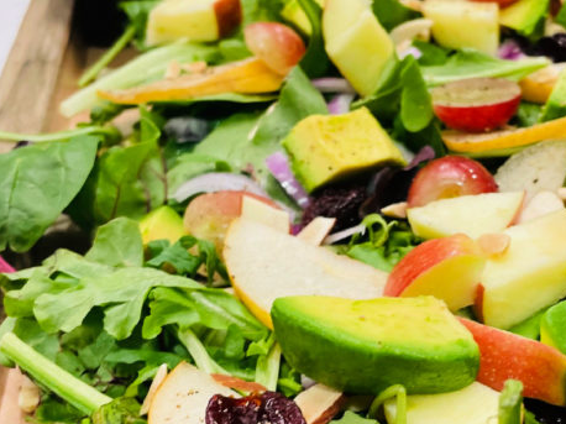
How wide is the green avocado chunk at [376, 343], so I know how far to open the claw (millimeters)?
22 mm or so.
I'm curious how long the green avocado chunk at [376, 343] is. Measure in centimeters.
close to 4.8 cm
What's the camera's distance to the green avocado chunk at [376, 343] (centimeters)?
It's about 28.8 cm away.
